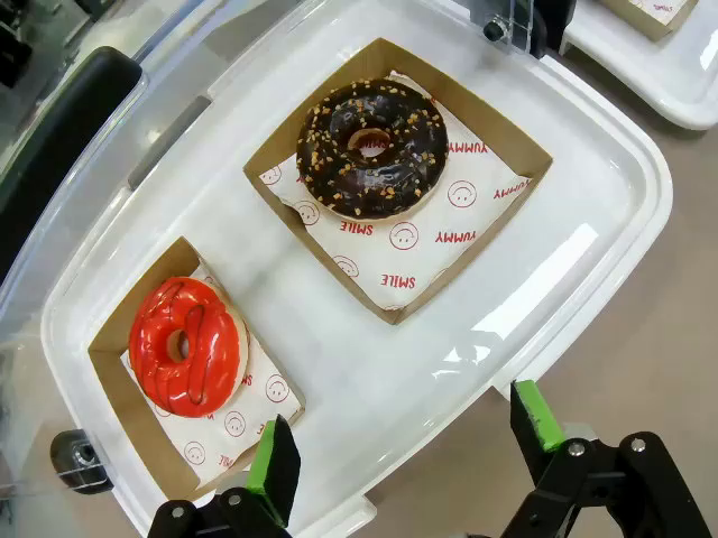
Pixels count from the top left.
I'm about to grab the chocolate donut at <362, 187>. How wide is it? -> around 8.8 centimeters
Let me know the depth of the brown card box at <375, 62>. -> around 23.9 centimeters
